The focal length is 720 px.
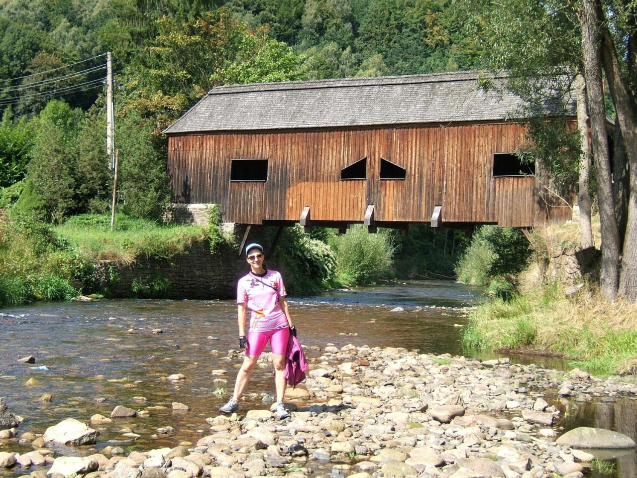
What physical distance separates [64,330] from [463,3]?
945 cm

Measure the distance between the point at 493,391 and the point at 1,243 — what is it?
13.0m

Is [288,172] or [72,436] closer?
[72,436]

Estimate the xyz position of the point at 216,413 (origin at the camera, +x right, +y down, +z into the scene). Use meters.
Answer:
(-0.94, 1.60, 6.62)

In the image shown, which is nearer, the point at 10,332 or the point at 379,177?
the point at 10,332

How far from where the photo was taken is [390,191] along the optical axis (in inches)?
808

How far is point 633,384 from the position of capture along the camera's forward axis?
8133 millimetres

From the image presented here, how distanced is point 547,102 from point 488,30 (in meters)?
5.24

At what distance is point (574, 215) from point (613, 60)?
6609mm

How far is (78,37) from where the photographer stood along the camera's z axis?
67562 mm

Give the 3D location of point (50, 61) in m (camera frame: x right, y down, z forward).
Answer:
(-21.31, -14.08, 57.47)

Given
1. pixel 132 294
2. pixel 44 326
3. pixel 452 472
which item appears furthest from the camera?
pixel 132 294

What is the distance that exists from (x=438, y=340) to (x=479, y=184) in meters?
7.97

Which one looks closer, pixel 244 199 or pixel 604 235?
pixel 604 235

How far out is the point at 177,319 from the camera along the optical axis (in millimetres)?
14641

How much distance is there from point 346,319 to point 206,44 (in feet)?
57.3

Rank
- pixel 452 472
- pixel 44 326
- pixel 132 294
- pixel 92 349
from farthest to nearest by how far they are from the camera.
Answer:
1. pixel 132 294
2. pixel 44 326
3. pixel 92 349
4. pixel 452 472

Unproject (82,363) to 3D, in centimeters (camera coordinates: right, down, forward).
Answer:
(-293, 154, 901)

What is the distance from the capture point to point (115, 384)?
307 inches

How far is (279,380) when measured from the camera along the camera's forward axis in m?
6.45

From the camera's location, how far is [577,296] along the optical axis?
11.4m

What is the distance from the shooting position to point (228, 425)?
6109 millimetres

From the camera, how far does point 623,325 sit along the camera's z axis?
1011cm
